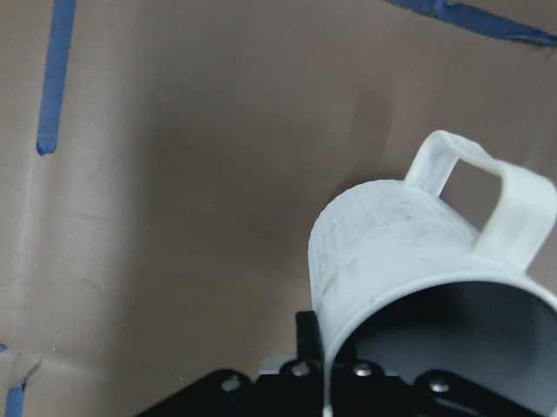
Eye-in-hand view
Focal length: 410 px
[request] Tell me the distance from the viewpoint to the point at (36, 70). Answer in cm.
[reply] In camera coordinates, the point at (36, 70) has a depth of 20.1 cm.
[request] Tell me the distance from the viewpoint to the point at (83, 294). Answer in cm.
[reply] In camera coordinates, the point at (83, 294) has a depth of 23.6 cm.
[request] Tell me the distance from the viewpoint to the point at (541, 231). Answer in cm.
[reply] In camera coordinates, the point at (541, 231) has a depth of 13.7 cm.
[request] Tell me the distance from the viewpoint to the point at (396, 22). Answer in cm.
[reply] In camera coordinates, the point at (396, 22) has a depth of 19.9 cm.
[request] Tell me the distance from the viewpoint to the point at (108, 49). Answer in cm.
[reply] In camera coordinates, the point at (108, 49) has a depth of 19.9 cm.
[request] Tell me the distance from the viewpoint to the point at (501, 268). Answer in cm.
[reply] In camera coordinates, the point at (501, 268) has a depth of 14.0 cm.
